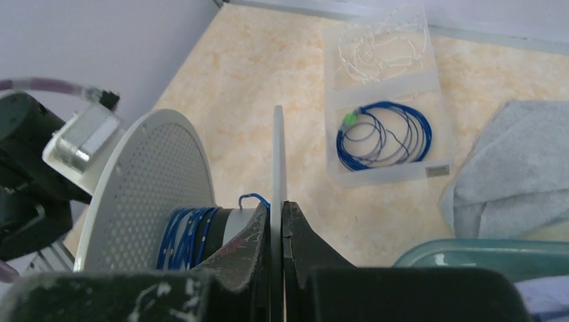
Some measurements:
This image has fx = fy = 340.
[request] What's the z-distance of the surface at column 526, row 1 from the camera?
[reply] Depth: 466 mm.
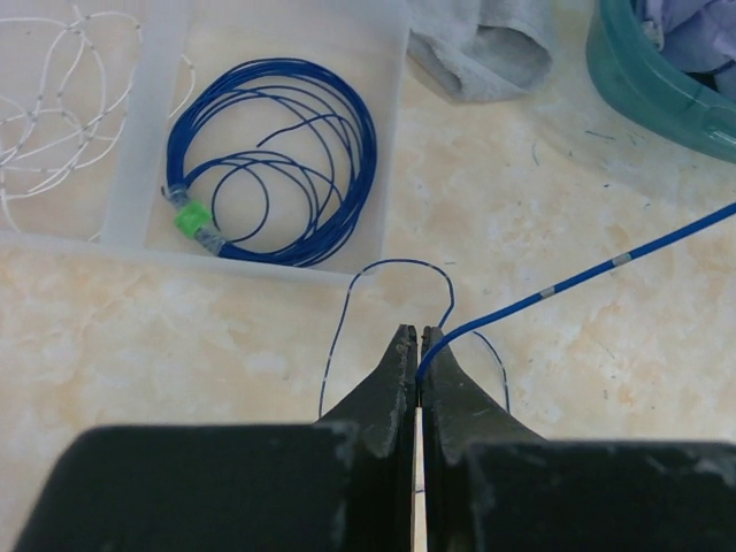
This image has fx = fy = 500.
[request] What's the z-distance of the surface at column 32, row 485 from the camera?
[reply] Depth: 302 mm.
